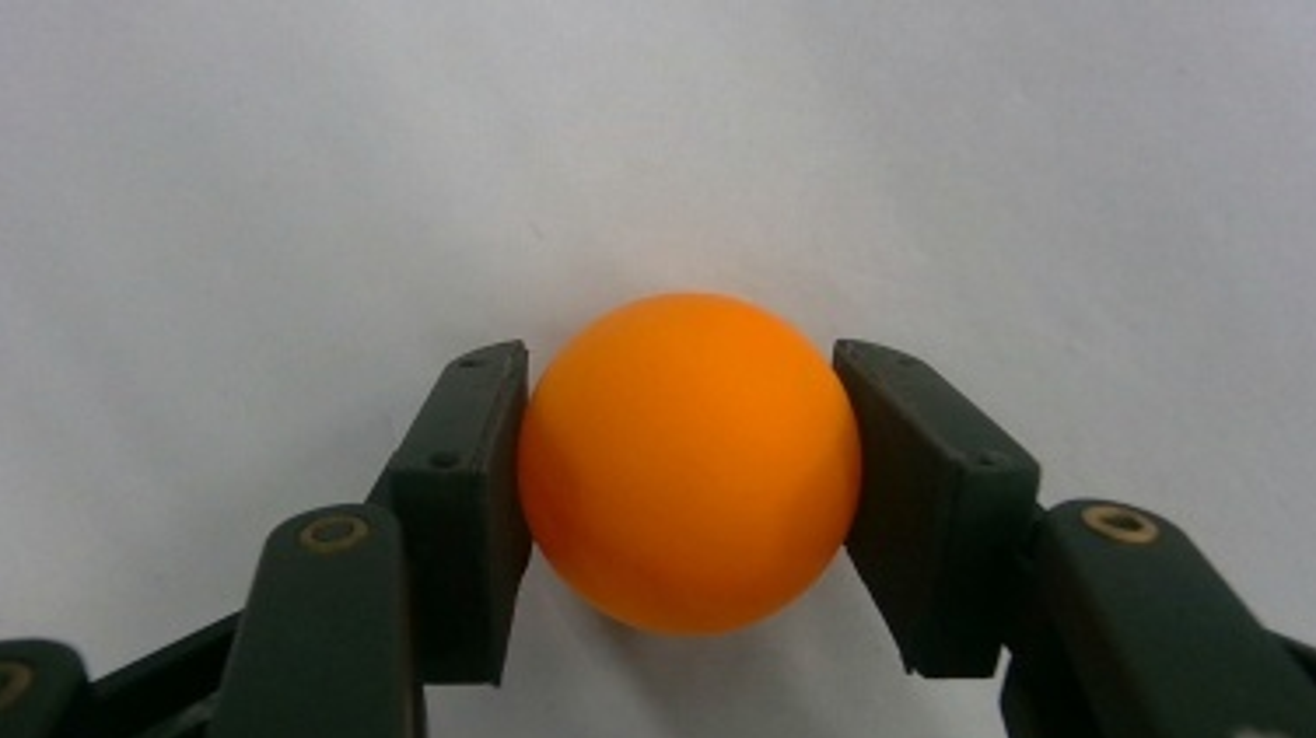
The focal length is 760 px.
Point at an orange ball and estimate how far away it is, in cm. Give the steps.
Position in the image: (691, 431)
Endpoints: (689, 295), (689, 631)
Size in the image = 631 - 295 = 336 px
Physical size ~ 3.9 cm
Distance from the camera = focal length * physical size / size in the image = 760 * 3.9 / 336 = 8.8 cm
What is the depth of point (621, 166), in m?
0.109
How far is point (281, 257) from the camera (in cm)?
10.7
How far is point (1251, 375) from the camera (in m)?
0.115
